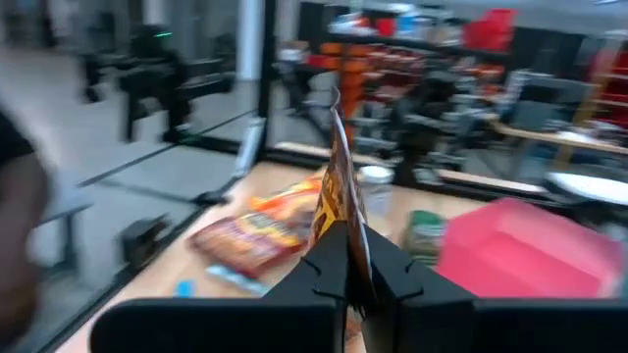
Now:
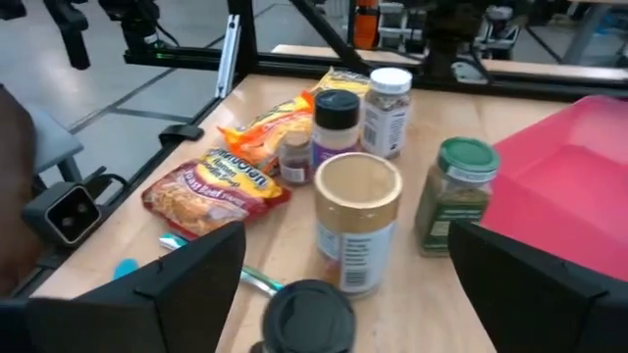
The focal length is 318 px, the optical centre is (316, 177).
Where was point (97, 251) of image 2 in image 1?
[158, 274]
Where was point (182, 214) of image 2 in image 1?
[230, 250]
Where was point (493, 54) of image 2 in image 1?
[448, 167]
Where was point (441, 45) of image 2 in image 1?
[407, 155]
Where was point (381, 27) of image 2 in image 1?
[357, 137]
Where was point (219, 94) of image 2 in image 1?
[235, 174]
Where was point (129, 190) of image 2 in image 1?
[175, 235]
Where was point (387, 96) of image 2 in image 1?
[373, 184]
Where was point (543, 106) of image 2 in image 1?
[481, 205]
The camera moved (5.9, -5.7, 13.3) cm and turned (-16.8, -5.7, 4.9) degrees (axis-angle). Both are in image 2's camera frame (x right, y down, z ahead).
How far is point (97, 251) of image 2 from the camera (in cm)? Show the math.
Match in image 1: (158, 274)
Lens distortion: small
Corrected for the turn = (158, 274) rotated by (16.8, 5.7, -4.9) degrees = (206, 187)
Parallax in x = 206 - 97 = 109 px
Pixels from centre = 206 - 316 = -110 px
Depth = (focal length × move right - pixels from centre × move ahead) / parallax = (318 × 5.9 - (-110) × 13.3) / 109 = (1876.2 - (-1463)) / 109 = 3339.2 / 109 = 30.6 cm
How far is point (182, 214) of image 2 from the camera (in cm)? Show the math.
Match in image 1: (230, 250)
Lens distortion: small
Corrected for the turn = (230, 250) rotated by (16.8, 5.7, -4.9) degrees = (267, 160)
Parallax in x = 267 - 182 = 85 px
Pixels from centre = 267 - 316 = -49 px
Depth = (focal length × move right - pixels from centre × move ahead) / parallax = (318 × 5.9 - (-49) × 13.3) / 85 = (1876.2 - (-651.7)) / 85 = 2527.9 / 85 = 29.7 cm
